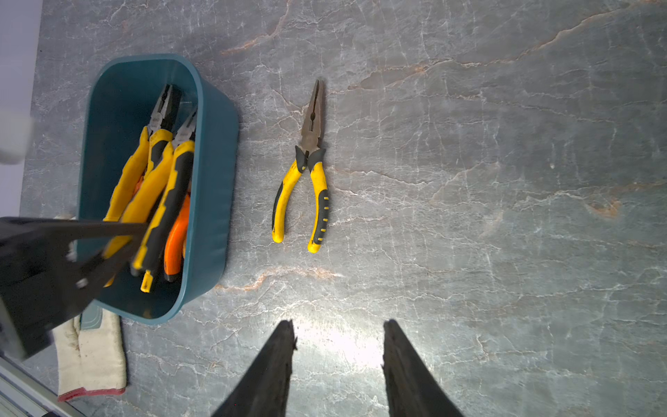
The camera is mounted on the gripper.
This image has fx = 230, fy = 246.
The z-distance from the camera to pixel (534, 81) is 19 cm.
In this image, the depth of pixel (96, 372) is roughly 33 cm.
The segment joining pixel (126, 304) and pixel (534, 81) has a length of 44 cm.
The photo places pixel (279, 51) at a depth of 26 cm.
From the camera's viewpoint, the farther of pixel (394, 346) and pixel (126, 304) is pixel (126, 304).
A straight line from pixel (537, 260) to pixel (279, 51) would be 31 cm long.
As the crow flies, pixel (493, 262) to pixel (394, 346) is 17 cm.
The z-distance from the camera to pixel (493, 262) is 20 cm.
